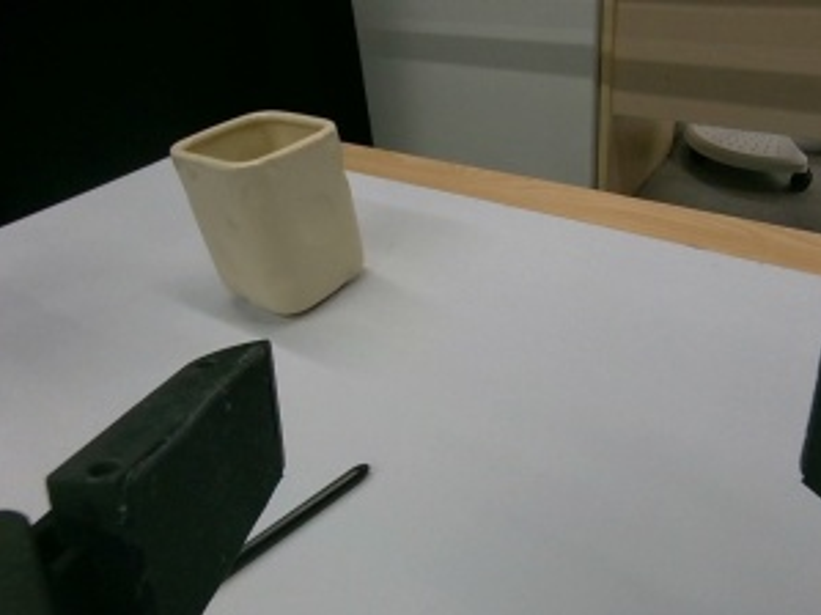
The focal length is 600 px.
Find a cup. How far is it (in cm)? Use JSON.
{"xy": [259, 163], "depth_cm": 32.1}
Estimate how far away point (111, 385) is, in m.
0.348
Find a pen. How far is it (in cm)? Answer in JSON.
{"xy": [297, 517], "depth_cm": 26.3}
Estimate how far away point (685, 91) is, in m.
1.375
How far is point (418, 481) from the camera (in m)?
0.278
